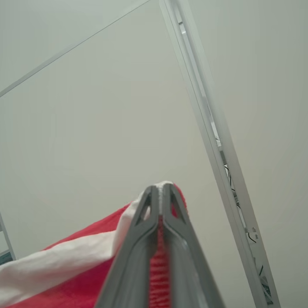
**Question:** distance the spot at pixel 127,87 and the spot at pixel 248,300
Measure in cm. Format: JSON
**Answer:** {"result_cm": 72.3}

**Question:** what is distance of the spot at pixel 290,148 to the camera
Measure in cm. Format: JSON
**Answer:** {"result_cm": 52.7}

**Question:** What distance is there between the spot at pixel 290,148 and the spot at pixel 226,44 in cm? Format: JSON
**Answer:** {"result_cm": 31.0}

